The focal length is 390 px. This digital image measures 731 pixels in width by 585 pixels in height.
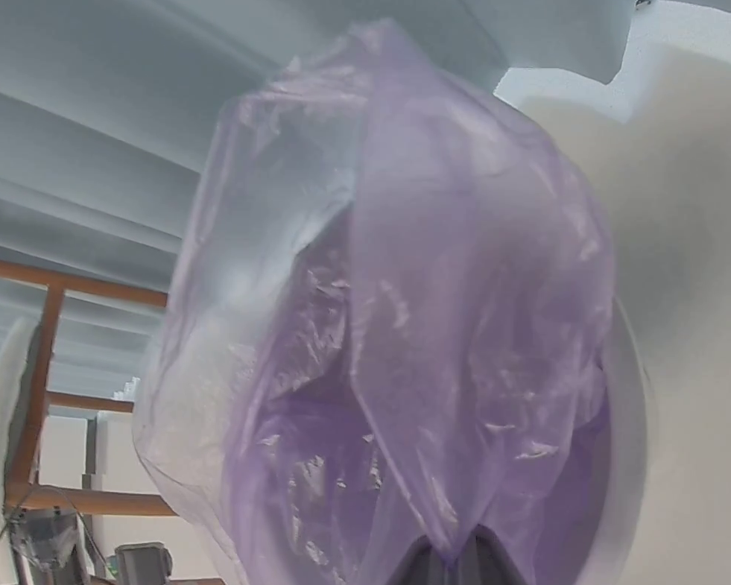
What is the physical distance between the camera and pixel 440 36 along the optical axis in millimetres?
390

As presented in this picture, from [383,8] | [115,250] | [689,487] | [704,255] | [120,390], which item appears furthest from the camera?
[120,390]

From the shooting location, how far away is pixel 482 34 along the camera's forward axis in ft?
1.330

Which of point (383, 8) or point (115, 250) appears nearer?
point (383, 8)

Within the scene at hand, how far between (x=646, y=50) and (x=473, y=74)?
20.4cm

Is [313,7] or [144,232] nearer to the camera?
[313,7]

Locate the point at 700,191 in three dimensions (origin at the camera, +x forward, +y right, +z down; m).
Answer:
(0.257, 0.286, -0.100)

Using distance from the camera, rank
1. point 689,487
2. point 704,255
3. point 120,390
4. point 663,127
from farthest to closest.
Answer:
1. point 120,390
2. point 663,127
3. point 704,255
4. point 689,487

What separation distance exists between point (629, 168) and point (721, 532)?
0.339 meters

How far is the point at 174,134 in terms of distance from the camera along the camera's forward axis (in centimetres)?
43.5

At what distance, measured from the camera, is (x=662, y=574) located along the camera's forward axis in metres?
0.200

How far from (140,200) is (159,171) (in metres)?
0.053

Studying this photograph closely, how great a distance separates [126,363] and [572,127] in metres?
1.509

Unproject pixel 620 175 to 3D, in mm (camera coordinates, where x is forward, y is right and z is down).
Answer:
(320, 241, -122)

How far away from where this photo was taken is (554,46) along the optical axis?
0.357 meters

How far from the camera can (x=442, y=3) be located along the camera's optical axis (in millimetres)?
368

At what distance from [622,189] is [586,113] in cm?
10.8

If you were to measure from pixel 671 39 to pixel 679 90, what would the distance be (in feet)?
0.266

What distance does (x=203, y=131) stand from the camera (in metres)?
0.449

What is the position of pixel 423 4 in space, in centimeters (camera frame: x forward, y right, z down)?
(36.2, 4.5, -30.6)

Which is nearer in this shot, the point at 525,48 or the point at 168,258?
the point at 525,48

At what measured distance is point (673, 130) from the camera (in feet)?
0.934

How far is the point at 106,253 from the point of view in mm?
689
